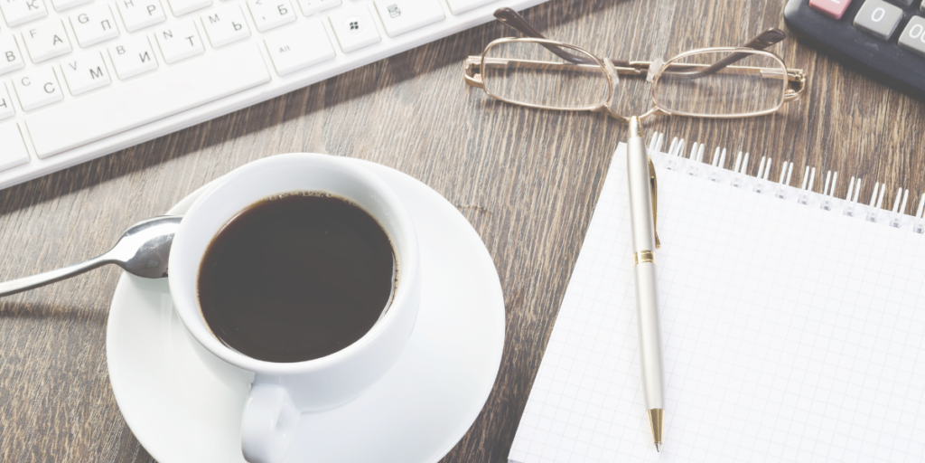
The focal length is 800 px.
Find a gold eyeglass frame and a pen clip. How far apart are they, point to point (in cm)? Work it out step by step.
Gold eyeglass frame: at (631, 70), depth ≈ 33.2 cm
Pen clip: at (654, 200), depth ≈ 30.7 cm
Difference across the image ≈ 5.5 cm
Depth difference = 33.2 - 30.7 = 2.5 cm
Distance = √(difference across the image² + depth difference²) = √(5.5² + 2.5²) = 6.0 cm
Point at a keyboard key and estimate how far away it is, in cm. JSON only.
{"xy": [146, 99], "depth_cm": 31.0}
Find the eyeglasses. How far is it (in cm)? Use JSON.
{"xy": [602, 78], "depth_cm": 32.9}
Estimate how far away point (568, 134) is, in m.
0.326
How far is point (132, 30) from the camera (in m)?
0.311
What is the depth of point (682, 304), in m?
0.296
